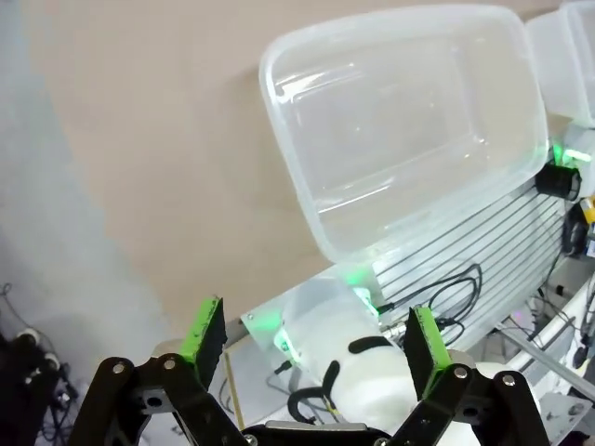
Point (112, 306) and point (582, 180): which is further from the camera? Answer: point (112, 306)
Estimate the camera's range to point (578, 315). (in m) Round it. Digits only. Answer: 0.73
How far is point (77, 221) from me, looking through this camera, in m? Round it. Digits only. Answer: 1.05
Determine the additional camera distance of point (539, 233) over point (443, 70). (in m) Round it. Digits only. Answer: 0.35
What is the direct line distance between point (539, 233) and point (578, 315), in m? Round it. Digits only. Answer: 0.33
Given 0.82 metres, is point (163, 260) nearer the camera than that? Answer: Yes.
